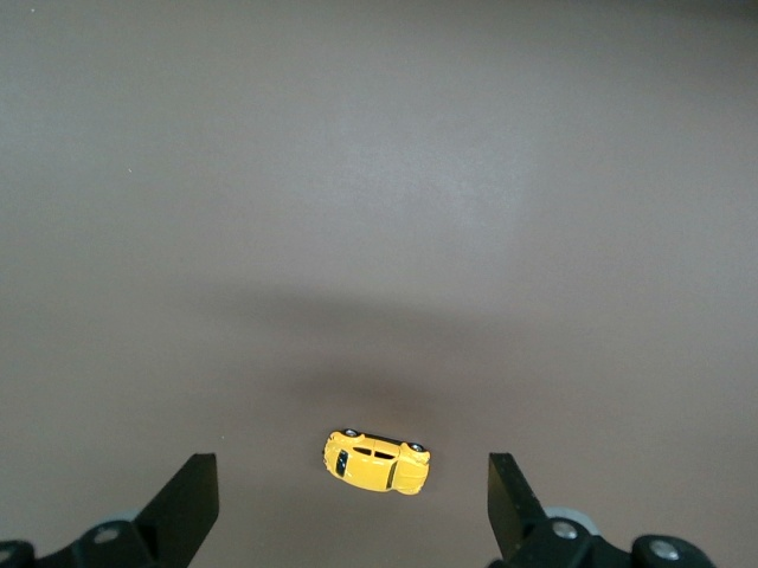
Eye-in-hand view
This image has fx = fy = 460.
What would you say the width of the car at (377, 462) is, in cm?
approximately 4.9 centimetres
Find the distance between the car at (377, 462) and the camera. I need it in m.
approximately 0.436 metres
